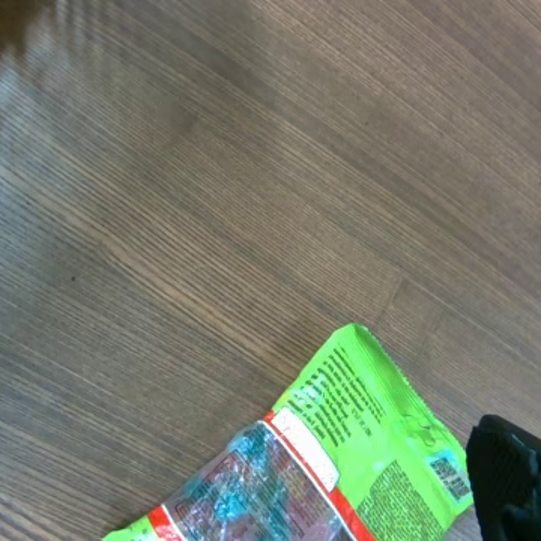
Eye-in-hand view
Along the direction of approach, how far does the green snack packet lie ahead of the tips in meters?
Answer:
0.114
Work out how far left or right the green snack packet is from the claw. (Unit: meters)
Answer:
0.061 right
